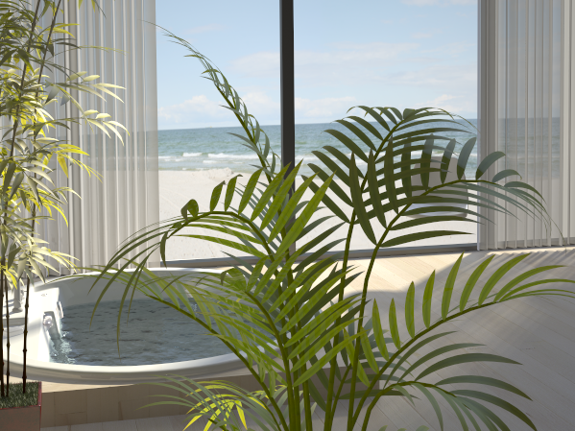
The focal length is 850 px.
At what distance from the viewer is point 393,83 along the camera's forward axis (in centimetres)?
1571

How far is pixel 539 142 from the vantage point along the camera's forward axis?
18.6 feet

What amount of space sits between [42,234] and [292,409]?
12.0 feet

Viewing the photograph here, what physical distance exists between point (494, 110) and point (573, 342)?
200cm

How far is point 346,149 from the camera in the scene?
15907 millimetres

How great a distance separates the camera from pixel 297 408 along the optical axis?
1.65m

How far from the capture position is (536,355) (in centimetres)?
380

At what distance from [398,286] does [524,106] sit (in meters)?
1.60

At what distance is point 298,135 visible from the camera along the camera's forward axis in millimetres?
15804

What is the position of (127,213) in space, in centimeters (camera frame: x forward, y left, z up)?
(504, 95, 1)

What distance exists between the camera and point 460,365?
12.1 ft

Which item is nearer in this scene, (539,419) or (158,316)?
(539,419)

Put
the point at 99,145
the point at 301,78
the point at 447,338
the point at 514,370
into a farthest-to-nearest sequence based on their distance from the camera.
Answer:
the point at 301,78 > the point at 99,145 > the point at 447,338 > the point at 514,370

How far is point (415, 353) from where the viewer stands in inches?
150

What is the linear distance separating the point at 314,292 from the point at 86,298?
296 cm

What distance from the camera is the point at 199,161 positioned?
15.6m

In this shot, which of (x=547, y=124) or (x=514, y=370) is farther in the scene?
(x=547, y=124)

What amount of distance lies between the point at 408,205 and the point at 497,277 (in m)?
0.21

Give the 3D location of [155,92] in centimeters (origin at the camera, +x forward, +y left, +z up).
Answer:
(495, 78, 72)

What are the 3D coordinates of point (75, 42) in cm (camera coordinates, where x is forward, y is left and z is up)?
(478, 123, 100)

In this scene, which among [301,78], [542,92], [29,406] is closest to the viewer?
[29,406]

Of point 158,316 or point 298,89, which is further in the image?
point 298,89

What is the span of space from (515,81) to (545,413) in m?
2.88
